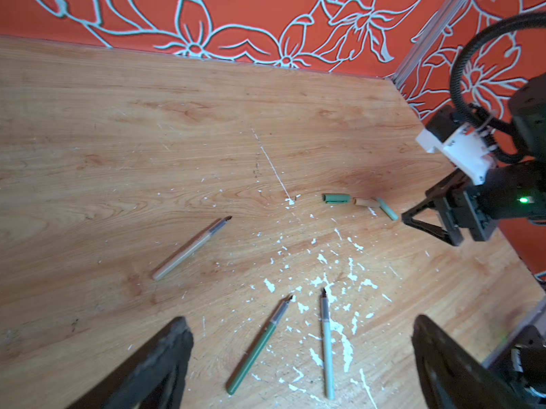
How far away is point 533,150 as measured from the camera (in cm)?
19.7

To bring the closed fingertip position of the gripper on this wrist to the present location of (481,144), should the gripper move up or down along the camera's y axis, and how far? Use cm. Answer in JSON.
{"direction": "up", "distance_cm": 11.6}

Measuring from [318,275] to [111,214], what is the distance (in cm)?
30.0

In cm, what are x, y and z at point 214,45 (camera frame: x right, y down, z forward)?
(-13.0, -34.0, 53.1)

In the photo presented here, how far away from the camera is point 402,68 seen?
2.556 feet

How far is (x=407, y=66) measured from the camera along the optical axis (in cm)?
76.5

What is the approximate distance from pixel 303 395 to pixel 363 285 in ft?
0.561

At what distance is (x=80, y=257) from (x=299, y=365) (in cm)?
29.0

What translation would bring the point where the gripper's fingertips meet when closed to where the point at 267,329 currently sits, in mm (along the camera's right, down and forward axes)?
(-16, 101, 202)

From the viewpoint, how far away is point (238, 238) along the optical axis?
353 mm

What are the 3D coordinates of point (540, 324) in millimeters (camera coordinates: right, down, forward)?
(564, 238, 431)

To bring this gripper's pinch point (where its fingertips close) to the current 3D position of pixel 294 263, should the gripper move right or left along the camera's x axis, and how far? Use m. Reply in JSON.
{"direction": "right", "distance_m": 0.025}

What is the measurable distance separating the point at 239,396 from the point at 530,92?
1.366 ft

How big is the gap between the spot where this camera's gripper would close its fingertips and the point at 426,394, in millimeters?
52

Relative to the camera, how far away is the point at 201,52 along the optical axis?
1.748ft

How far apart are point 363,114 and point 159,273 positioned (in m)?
0.587

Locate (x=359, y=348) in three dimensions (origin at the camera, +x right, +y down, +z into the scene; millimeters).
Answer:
(126, 193, 323)

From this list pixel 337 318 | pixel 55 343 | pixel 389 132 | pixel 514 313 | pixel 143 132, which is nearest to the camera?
pixel 55 343

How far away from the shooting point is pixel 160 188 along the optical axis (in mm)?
358

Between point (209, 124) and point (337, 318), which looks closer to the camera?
point (337, 318)

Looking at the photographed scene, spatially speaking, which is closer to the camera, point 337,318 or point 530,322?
point 337,318

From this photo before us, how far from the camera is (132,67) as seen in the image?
455 millimetres

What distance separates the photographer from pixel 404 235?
445 millimetres

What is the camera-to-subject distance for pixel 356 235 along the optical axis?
41.4cm

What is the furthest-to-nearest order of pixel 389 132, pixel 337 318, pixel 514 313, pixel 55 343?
pixel 389 132 > pixel 514 313 > pixel 337 318 > pixel 55 343

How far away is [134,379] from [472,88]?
3.009ft

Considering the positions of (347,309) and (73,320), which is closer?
(73,320)
